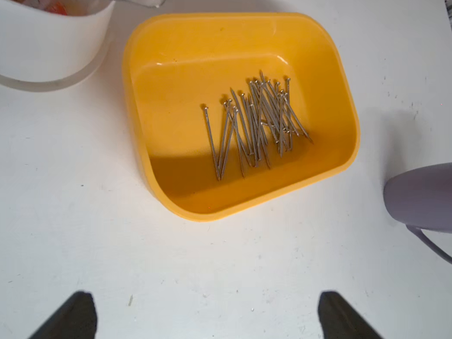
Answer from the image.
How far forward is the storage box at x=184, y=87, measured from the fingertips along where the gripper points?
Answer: 23.8 centimeters
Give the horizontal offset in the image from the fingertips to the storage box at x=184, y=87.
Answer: left: 2.7 centimeters
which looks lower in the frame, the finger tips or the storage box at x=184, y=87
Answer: the finger tips
